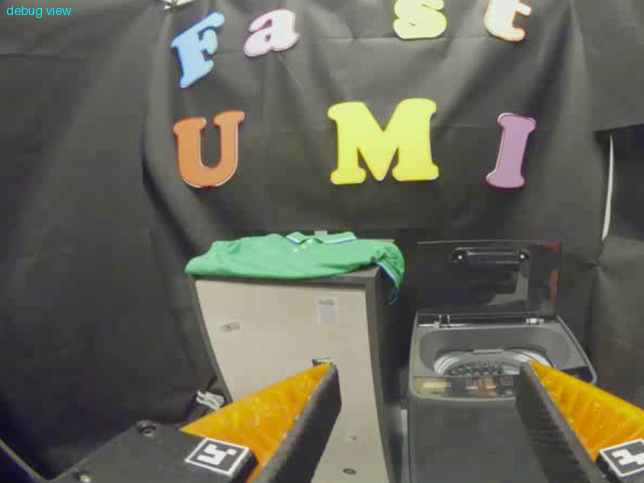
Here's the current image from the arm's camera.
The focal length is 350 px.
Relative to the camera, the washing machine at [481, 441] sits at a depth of 0.55 m.
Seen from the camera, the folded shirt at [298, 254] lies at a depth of 0.67 m.
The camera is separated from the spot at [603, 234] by 0.88 m.
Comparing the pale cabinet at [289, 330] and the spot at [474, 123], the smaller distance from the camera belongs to the pale cabinet at [289, 330].
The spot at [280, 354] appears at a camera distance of 0.67 m.
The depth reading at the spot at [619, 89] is 0.64 m.
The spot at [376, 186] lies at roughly 1.12 m from the camera.
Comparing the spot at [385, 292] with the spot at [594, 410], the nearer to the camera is the spot at [594, 410].
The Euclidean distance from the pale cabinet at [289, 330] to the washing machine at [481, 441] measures 0.46 m.
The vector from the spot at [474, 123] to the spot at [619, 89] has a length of 0.49 m.
